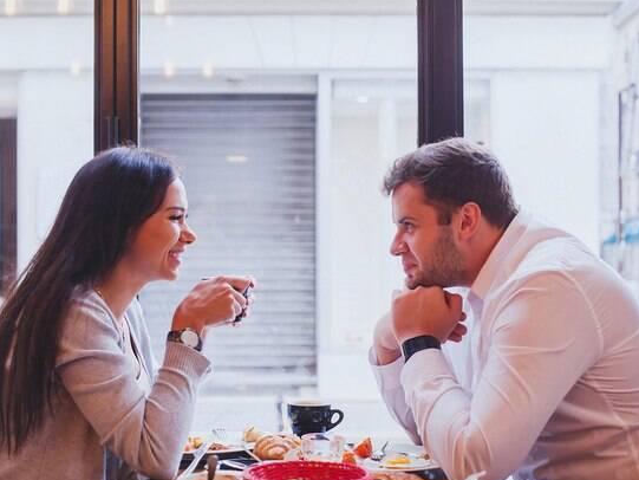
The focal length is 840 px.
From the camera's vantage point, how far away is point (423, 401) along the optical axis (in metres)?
1.57

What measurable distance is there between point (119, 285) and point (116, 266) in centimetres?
5

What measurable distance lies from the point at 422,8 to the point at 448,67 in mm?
192

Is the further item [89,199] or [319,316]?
[319,316]

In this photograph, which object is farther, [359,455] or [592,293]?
[359,455]

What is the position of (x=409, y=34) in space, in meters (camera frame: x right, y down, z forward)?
(0.30, -0.68, 2.79)

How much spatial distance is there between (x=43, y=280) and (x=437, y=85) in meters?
1.22

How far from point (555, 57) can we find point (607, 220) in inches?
23.9

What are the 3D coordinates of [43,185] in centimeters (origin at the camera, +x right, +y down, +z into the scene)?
(-91, -18, 275)

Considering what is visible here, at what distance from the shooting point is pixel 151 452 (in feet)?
5.13

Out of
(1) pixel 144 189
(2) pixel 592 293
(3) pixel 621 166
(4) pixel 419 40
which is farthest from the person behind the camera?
(3) pixel 621 166

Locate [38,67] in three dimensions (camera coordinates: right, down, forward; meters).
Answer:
(-1.01, -0.62, 2.99)

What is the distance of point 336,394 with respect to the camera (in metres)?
3.11

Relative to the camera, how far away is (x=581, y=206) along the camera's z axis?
285 centimetres

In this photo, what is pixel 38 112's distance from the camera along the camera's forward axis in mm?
3004

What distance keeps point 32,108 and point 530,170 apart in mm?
1804

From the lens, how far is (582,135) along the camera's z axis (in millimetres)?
2925

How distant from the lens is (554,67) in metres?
2.98

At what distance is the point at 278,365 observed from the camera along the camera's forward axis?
3.02 m

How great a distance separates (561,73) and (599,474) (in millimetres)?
1747

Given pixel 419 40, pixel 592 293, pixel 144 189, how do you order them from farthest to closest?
1. pixel 419 40
2. pixel 144 189
3. pixel 592 293

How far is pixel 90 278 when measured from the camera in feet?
5.64

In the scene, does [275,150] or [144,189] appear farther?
[275,150]
